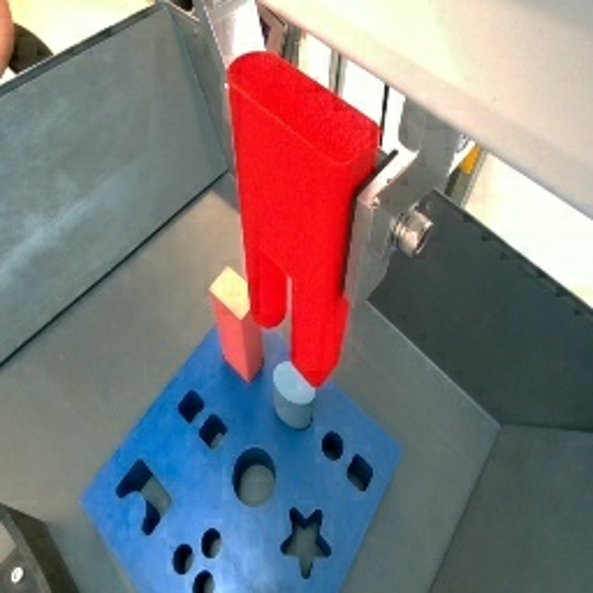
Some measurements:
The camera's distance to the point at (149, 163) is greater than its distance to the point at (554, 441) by 16.1 centimeters.
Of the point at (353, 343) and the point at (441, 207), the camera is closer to the point at (441, 207).
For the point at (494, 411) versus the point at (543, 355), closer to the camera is the point at (543, 355).
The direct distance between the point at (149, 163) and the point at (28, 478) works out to 34.3 centimeters.
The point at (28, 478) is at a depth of 39.6 centimeters.
